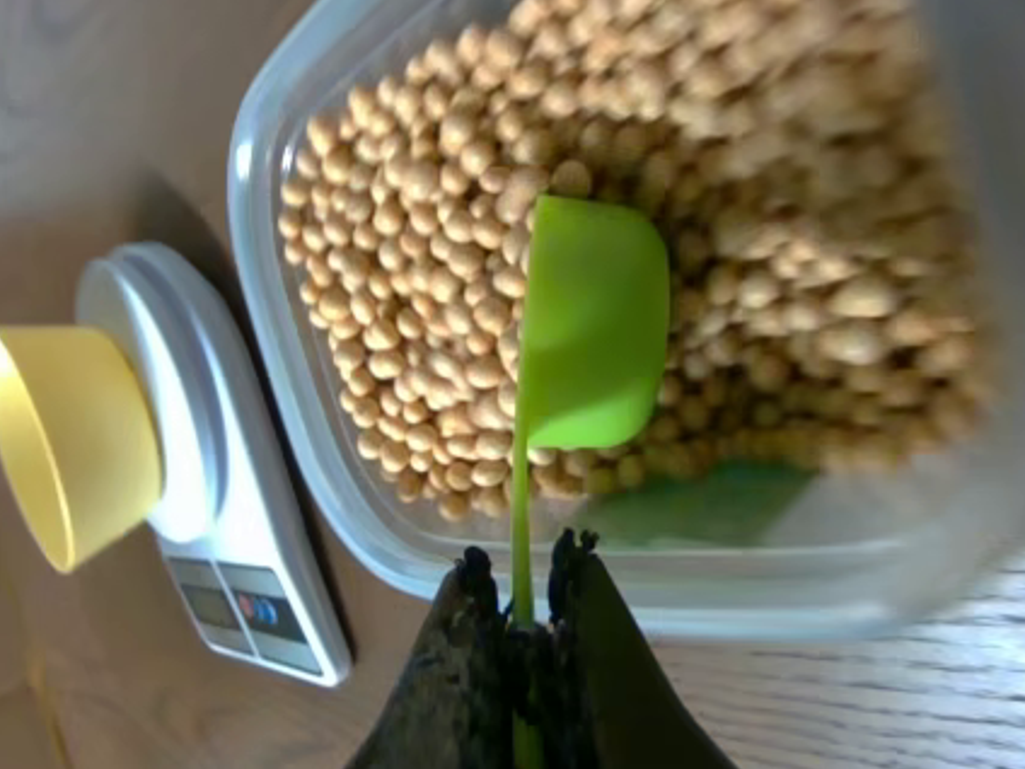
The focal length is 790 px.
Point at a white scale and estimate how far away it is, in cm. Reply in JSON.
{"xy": [228, 521], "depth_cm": 36.2}
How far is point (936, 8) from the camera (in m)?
0.09
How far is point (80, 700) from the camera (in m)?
0.83
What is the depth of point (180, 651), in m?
0.54
